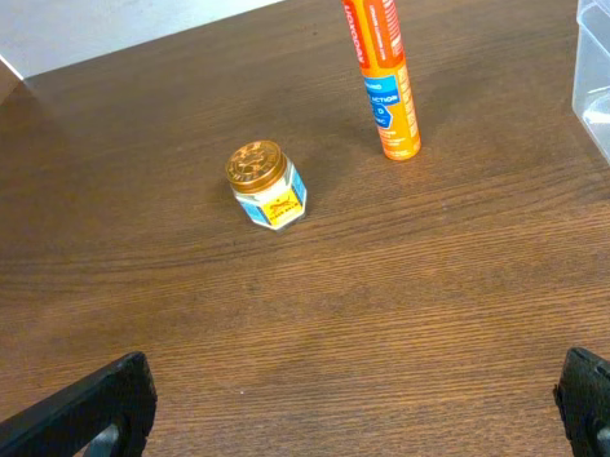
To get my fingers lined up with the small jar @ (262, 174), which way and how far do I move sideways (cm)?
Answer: 6.1 to the left
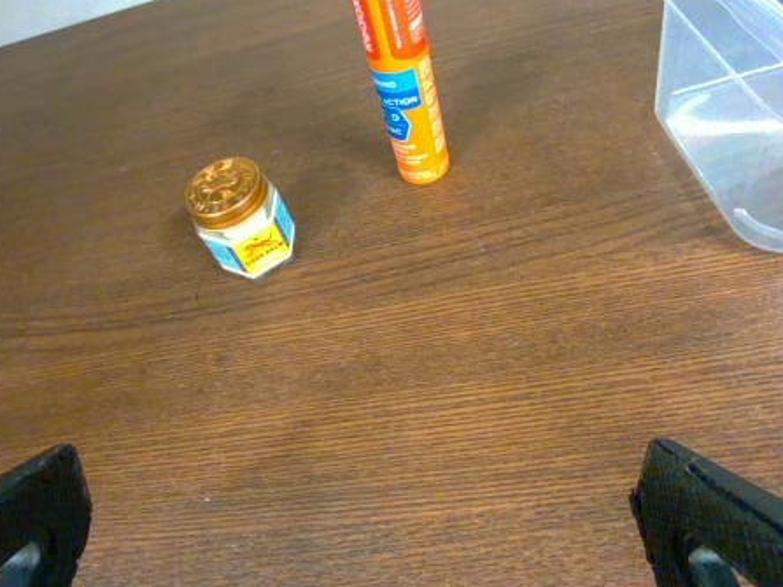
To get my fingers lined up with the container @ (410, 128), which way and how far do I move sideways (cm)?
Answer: 2.1 to the right
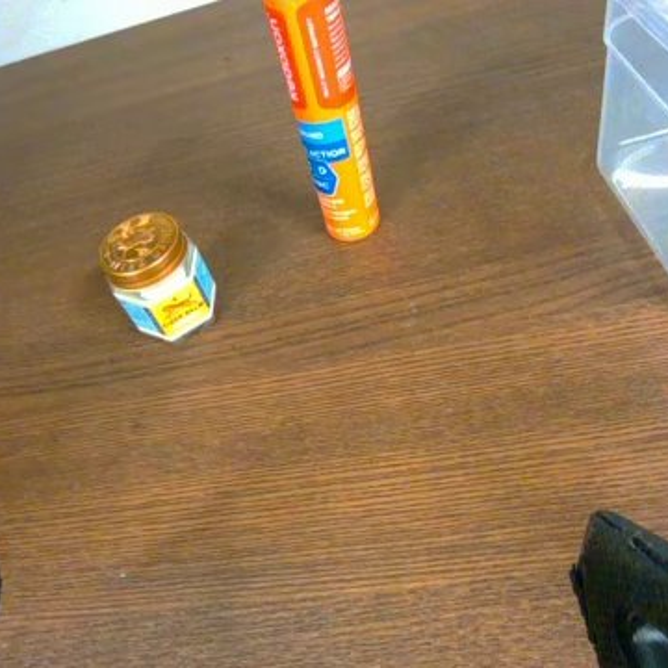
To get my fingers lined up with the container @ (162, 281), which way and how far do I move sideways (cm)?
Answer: 5.7 to the left
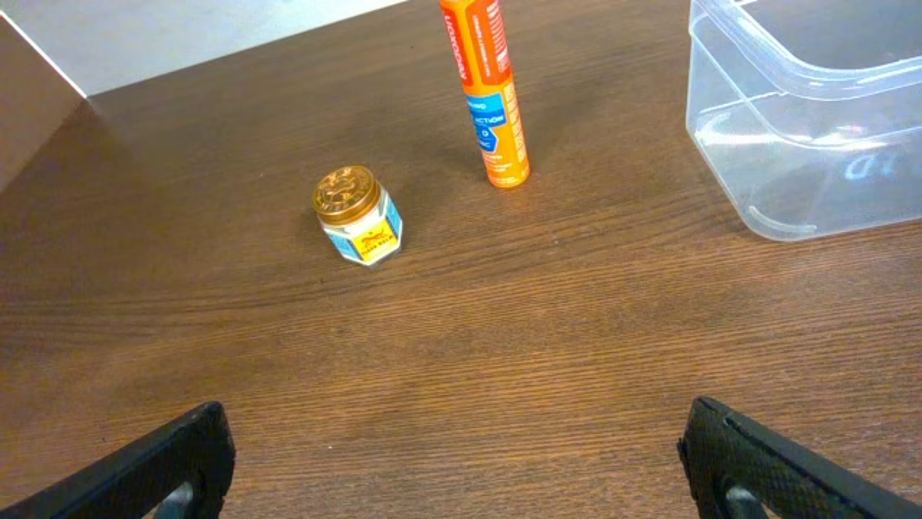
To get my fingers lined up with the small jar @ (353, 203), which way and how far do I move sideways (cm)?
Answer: 6.1 to the left
